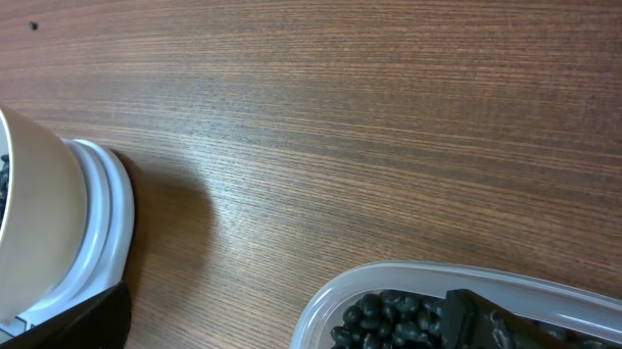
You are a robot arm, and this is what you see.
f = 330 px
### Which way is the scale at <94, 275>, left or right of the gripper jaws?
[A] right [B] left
[B] left

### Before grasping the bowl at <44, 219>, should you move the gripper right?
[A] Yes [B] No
[B] No

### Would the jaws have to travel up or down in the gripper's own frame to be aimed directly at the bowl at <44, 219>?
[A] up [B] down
[B] down

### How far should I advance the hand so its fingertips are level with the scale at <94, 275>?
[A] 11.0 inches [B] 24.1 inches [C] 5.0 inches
[C] 5.0 inches

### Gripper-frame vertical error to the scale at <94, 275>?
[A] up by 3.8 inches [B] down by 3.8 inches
[B] down by 3.8 inches

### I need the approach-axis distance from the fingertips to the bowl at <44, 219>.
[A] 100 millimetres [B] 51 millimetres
[A] 100 millimetres

